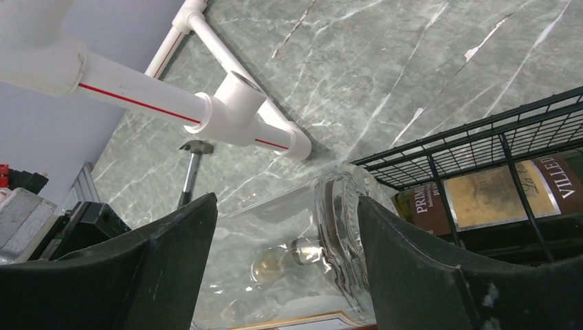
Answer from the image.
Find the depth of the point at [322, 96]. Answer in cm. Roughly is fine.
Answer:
38
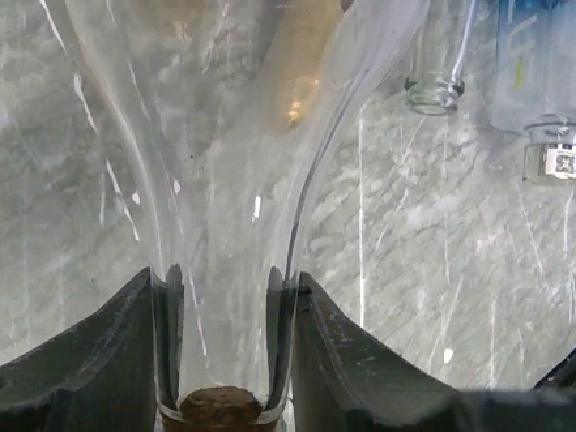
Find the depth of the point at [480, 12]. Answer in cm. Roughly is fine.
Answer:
41
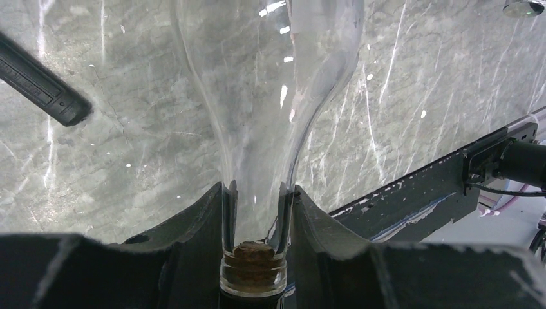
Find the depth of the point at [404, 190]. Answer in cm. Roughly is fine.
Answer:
36
